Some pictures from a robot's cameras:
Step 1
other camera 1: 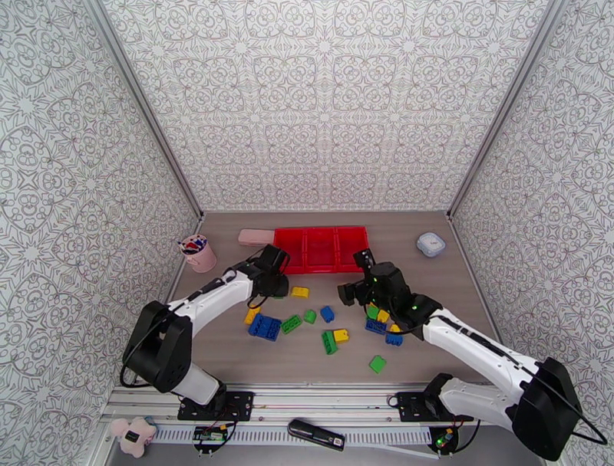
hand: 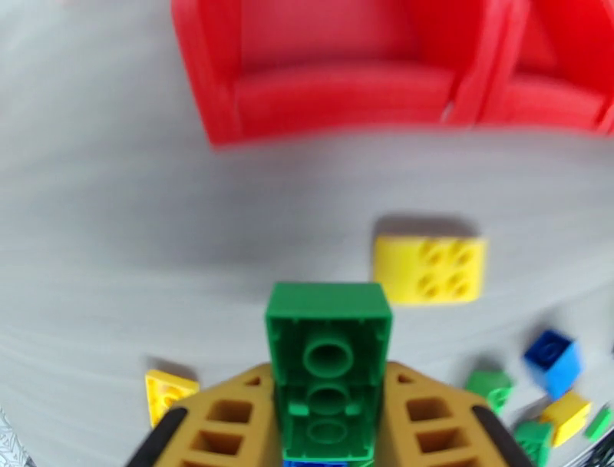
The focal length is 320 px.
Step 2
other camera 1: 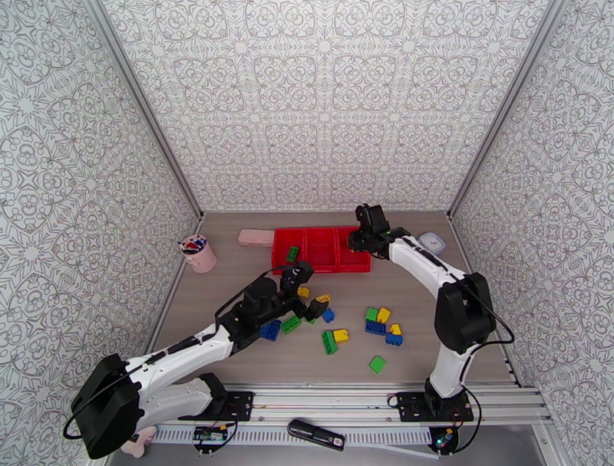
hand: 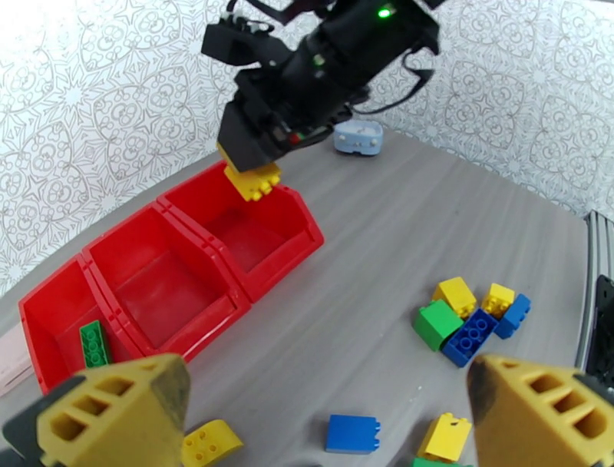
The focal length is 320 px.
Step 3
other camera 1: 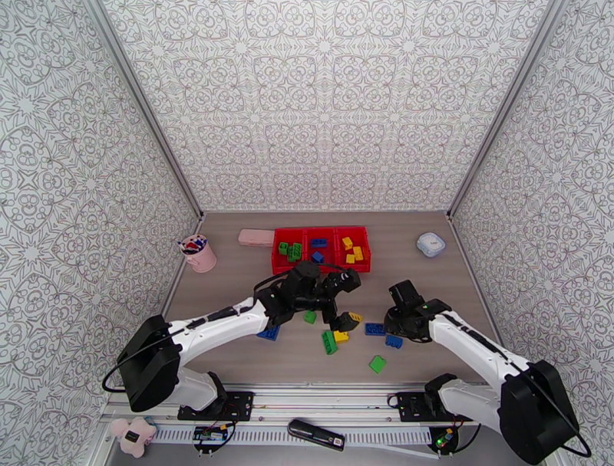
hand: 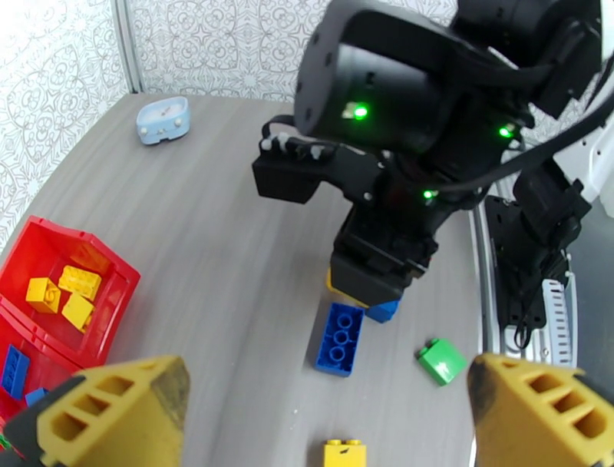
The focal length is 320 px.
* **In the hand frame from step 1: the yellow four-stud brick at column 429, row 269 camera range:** 147mm
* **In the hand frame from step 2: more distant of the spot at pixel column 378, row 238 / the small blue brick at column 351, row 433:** the spot at pixel column 378, row 238
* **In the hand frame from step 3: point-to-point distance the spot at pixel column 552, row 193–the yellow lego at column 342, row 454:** 296mm
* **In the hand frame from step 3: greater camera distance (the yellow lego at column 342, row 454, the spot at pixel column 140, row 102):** the spot at pixel column 140, row 102
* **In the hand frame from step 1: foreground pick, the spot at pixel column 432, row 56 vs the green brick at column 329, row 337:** the green brick at column 329, row 337
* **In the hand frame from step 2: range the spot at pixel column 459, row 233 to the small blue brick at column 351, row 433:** 325mm
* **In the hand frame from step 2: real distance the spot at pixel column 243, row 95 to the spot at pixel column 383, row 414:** 299mm
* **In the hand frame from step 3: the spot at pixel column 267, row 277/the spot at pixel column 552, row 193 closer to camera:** the spot at pixel column 552, row 193
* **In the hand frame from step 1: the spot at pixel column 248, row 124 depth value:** 124mm
